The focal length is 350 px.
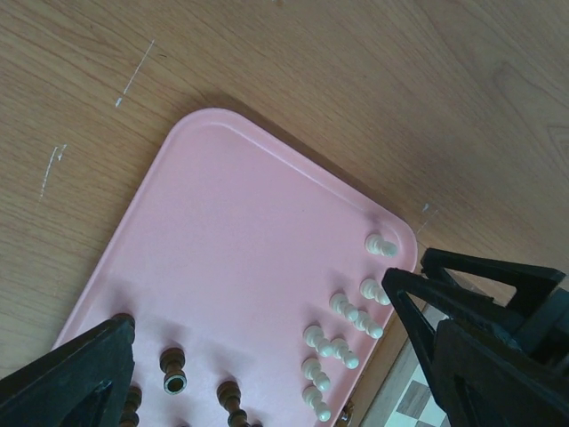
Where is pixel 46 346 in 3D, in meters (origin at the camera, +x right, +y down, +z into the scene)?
(-0.147, 0.082, 0.215)

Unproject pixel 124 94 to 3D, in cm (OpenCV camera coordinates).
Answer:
(-9.5, -7.3, 21.0)

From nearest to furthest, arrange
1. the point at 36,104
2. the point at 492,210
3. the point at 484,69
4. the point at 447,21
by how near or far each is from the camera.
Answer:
1. the point at 36,104
2. the point at 447,21
3. the point at 484,69
4. the point at 492,210

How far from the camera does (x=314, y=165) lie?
0.247m

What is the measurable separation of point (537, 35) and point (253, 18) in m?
0.273

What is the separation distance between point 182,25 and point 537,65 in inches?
12.73

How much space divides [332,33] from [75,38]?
0.546 ft

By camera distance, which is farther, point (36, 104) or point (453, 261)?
point (453, 261)

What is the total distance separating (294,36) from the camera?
0.790 feet

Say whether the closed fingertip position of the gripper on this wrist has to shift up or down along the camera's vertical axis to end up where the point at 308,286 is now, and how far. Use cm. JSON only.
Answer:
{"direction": "down", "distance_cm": 2.1}

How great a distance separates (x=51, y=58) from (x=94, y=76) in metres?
0.023

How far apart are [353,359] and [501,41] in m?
0.303

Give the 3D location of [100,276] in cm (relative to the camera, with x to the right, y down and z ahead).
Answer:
(-11.3, 3.8, 21.4)

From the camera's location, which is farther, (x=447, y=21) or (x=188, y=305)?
(x=447, y=21)

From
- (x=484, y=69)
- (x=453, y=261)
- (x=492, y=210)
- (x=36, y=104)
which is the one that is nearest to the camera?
(x=36, y=104)

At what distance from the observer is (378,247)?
0.273 m

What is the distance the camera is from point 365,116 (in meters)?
0.270

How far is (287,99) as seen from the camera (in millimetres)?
246

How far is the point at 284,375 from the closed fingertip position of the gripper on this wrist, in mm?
204

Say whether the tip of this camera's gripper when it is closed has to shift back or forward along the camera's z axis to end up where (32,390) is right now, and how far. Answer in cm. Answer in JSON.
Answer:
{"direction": "back", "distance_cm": 3.6}

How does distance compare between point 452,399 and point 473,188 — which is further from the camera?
point 473,188

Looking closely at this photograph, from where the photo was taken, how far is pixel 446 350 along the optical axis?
0.087 metres

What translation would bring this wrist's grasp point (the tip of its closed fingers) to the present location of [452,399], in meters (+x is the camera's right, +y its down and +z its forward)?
(0.041, 0.011, -0.012)

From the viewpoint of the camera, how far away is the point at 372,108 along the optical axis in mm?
271

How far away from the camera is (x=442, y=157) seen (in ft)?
0.990

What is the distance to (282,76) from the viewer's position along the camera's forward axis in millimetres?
242

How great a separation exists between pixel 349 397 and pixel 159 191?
234 millimetres
